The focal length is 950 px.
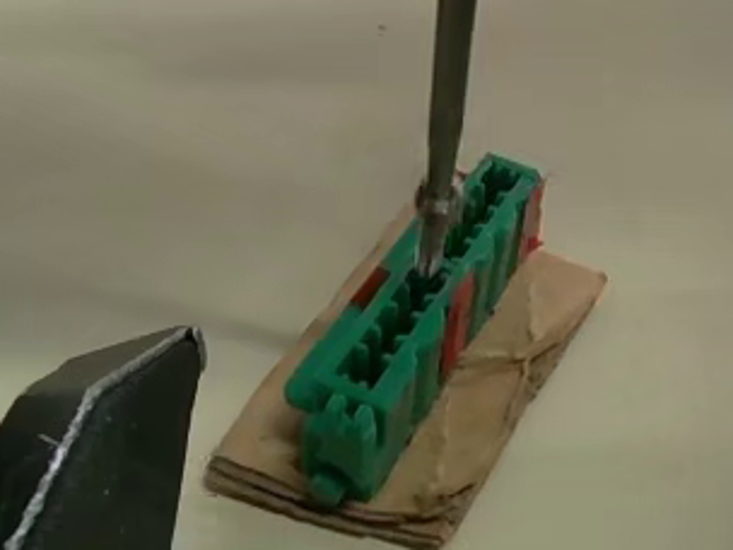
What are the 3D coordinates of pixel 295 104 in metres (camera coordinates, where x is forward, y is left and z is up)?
(0.160, 0.012, 0.028)

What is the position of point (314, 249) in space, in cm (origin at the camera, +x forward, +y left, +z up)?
(13.4, 0.7, 0.4)

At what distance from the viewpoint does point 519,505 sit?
0.340ft

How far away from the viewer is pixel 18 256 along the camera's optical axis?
133 millimetres

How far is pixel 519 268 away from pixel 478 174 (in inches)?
0.54

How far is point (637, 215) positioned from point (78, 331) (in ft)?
0.262

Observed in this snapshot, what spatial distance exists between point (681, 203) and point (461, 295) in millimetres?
50

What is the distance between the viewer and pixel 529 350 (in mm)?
113

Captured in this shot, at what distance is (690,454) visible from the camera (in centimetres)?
10.8

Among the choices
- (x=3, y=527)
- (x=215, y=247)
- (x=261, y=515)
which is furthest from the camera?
(x=215, y=247)

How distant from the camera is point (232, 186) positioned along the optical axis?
14.4 centimetres

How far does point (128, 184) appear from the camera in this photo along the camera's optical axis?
0.473 ft

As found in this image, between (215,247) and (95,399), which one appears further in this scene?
(215,247)

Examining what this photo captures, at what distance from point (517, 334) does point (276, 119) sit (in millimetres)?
62

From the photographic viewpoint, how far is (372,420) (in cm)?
9.9

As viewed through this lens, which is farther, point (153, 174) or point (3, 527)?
point (153, 174)

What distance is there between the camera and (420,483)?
10.4 centimetres

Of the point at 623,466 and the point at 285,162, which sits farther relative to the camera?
the point at 285,162

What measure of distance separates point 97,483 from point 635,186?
0.099m

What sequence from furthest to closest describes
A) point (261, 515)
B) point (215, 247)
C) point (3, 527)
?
point (215, 247) > point (261, 515) > point (3, 527)

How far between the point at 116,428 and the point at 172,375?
1.5 centimetres

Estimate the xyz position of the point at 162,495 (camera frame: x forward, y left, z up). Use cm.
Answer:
(9.2, 1.9, -2.1)

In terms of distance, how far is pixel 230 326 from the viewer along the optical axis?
123mm
